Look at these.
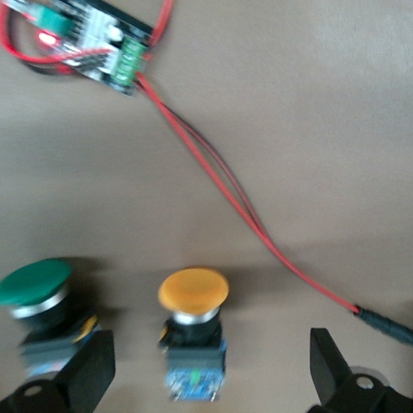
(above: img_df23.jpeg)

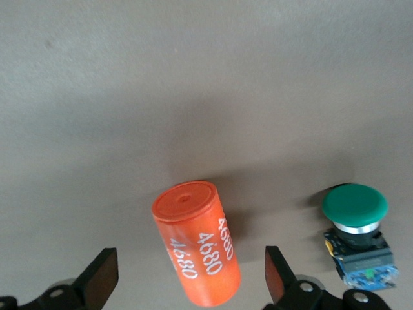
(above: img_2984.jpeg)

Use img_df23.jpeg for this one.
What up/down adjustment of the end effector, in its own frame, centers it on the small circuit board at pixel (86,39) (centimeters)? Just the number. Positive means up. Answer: +14.3
